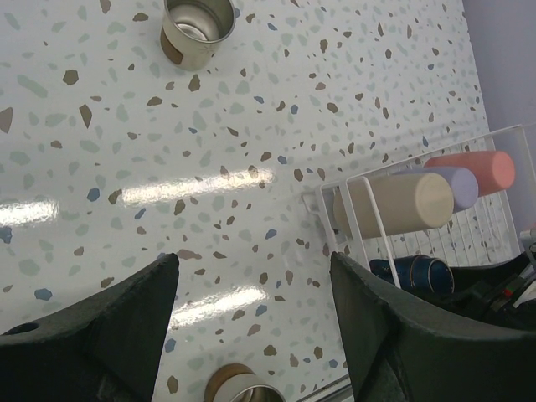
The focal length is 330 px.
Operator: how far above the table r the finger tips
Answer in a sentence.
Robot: I'd estimate 275 millimeters.
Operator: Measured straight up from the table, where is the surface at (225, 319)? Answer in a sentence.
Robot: It's 0 millimeters up.
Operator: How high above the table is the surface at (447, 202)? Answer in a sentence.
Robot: Its height is 175 millimeters.
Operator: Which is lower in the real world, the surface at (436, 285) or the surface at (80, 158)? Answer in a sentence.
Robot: It's the surface at (80, 158).
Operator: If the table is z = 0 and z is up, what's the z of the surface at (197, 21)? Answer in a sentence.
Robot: It's 22 millimeters up.
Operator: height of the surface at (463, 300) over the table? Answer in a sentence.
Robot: It's 211 millimeters up.
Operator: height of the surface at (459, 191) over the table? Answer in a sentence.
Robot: It's 153 millimeters up.
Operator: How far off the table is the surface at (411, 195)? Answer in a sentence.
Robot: Its height is 170 millimeters.
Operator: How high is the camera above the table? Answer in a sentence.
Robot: It's 414 millimeters up.
